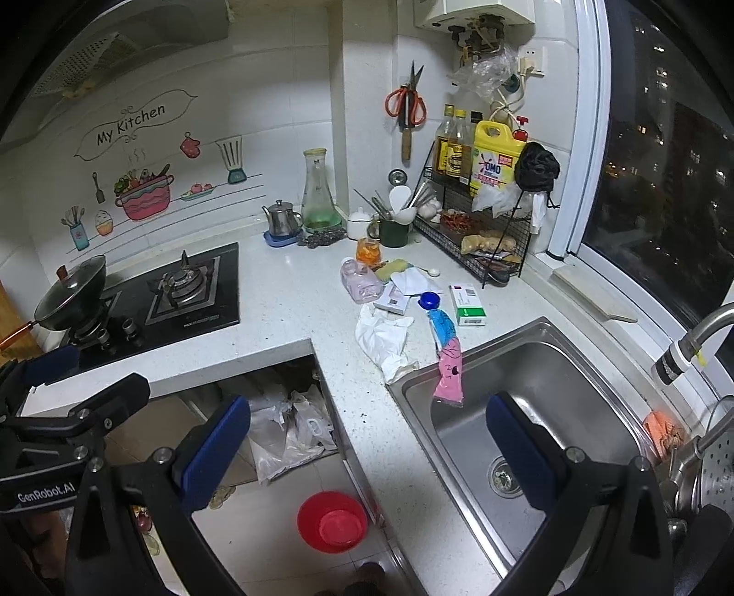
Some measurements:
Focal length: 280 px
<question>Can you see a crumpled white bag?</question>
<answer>Yes</answer>
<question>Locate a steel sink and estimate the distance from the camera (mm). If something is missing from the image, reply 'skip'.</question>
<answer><551, 367>, 426 millimetres</answer>
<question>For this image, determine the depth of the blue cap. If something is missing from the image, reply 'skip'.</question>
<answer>Maybe 496 millimetres.</answer>
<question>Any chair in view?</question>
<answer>No</answer>
